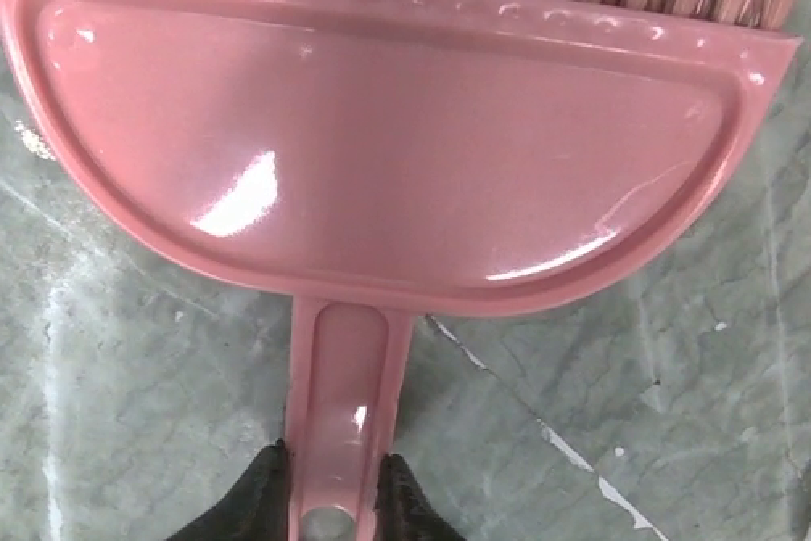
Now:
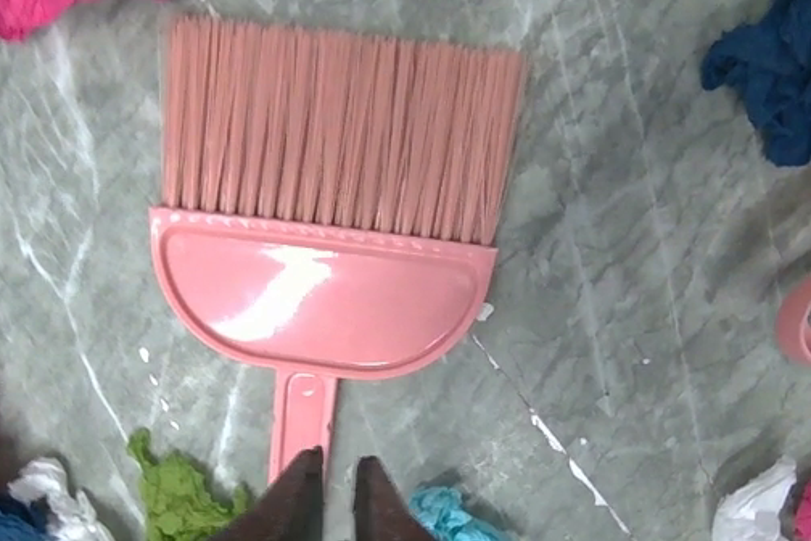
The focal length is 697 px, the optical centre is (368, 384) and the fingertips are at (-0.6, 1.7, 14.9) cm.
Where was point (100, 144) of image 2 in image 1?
out of view
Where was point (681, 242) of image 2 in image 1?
[795, 122]
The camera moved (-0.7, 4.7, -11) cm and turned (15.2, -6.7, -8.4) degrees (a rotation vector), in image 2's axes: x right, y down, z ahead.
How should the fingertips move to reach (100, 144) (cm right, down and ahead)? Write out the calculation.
Match in image 1: out of view, so can't triangulate
Estimated depth ≈ 24.6 cm
Right of the camera = (x - centre x) · depth / focal length = (100 - 368) · 24.6 / 697 = -9.5 cm
Down from the camera = (y - centre y) · depth / focal length = (144 - 384) · 24.6 / 697 = -8.5 cm
From the fingertips = (right, down, depth) - fingertips = (-9.5, -8.5, 24.6) - (-0.6, 1.7, 14.9) = (-8.9, -10.2, 9.7) cm
Would the fingertips close on that exact spot? no
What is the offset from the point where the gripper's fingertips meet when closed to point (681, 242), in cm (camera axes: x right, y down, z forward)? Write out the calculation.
Match in image 1: (795, 122)
Lens distortion: small
Without the rotation = (795, 122) rotated by (-15.2, 6.7, 8.4) degrees = (912, 376)
Parallax in x = 912 - 681 = 231 px
Pixels from centre = 912 - 368 = 544 px
Depth = (focal length · move right - pixels from centre · move ahead) / parallax = (697 · (-0.7) - 544 · (-11)) / 231 = (-487.9 - (-5984)) / 231 = 5496.1 / 231 = 23.8 cm
Right of the camera = (x - centre x) · depth / focal length = (681 - 368) · 23.8 / 697 = 10.7 cm
Down from the camera = (y - centre y) · depth / focal length = (242 - 384) · 23.8 / 697 = -4.8 cm
From the fingertips = (right, down, depth) - fingertips = (10.7, -4.8, 23.8) - (-0.6, 1.7, 14.9) = (11.3, -6.5, 8.9) cm
Would the fingertips close on that exact spot? no
